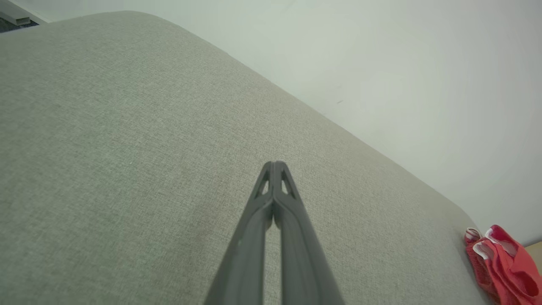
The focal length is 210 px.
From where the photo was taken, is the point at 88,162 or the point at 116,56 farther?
the point at 116,56

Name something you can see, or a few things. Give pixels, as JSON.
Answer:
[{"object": "garment", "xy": [504, 262]}]

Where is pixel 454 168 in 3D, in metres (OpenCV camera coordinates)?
(0.659, 0.082, 0.704)

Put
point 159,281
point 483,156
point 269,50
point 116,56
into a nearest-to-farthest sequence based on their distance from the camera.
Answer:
point 159,281, point 116,56, point 269,50, point 483,156

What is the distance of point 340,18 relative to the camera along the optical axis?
1.613 ft

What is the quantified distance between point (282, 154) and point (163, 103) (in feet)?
0.479

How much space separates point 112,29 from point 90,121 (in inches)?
7.46

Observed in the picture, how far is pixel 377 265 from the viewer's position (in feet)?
0.734

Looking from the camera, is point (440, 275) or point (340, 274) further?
point (440, 275)

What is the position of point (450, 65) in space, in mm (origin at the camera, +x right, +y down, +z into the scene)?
(478, -209, 519)

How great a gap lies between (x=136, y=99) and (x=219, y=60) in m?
0.189

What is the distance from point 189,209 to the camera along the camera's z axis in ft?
0.539

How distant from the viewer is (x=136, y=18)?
337mm

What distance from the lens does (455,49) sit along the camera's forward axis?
496 millimetres

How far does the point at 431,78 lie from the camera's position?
1.785 feet

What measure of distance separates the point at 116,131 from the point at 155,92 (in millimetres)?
69

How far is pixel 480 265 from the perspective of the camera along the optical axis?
32.4cm

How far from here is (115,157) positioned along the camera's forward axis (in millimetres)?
161
